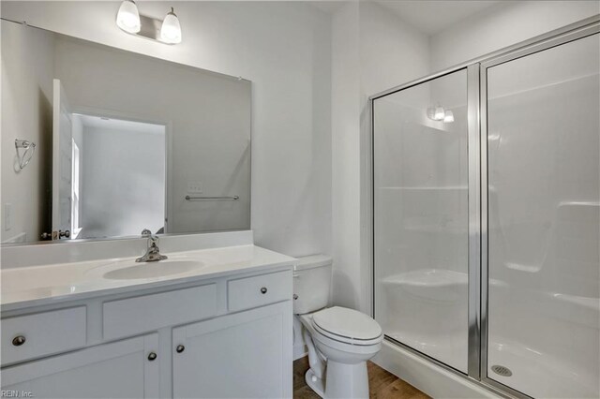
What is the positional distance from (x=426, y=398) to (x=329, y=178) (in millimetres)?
1526

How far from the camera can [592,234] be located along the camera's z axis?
163cm

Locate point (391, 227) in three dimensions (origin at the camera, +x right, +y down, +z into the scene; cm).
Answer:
(67, 20, 205)

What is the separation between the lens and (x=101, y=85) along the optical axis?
137cm

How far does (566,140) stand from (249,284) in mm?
2093

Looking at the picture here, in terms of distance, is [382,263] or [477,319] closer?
[477,319]

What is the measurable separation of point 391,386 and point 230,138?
1843 millimetres

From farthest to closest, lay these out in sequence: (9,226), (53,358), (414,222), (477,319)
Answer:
(414,222)
(477,319)
(9,226)
(53,358)

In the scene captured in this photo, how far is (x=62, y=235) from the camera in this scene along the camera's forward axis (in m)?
1.29

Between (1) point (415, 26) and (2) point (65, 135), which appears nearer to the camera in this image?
(2) point (65, 135)

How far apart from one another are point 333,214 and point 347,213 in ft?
0.45

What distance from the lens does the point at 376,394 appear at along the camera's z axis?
166 centimetres

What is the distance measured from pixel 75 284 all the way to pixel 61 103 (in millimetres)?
851

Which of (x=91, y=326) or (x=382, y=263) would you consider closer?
(x=91, y=326)

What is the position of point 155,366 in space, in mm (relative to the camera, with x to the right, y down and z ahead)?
(-526, 608, 1017)

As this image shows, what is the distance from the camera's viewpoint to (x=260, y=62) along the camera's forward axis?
185 cm

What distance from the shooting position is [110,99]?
4.55 ft

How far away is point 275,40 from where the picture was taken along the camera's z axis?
6.29 ft

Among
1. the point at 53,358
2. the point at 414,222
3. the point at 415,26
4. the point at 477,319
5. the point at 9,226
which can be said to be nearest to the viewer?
the point at 53,358

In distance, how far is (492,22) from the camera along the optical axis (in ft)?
7.16

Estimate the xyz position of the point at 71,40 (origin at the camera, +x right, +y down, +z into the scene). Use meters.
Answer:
(-1.05, -0.73, 1.29)

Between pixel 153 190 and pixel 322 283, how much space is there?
46.6 inches

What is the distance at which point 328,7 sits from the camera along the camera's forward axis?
2121 mm
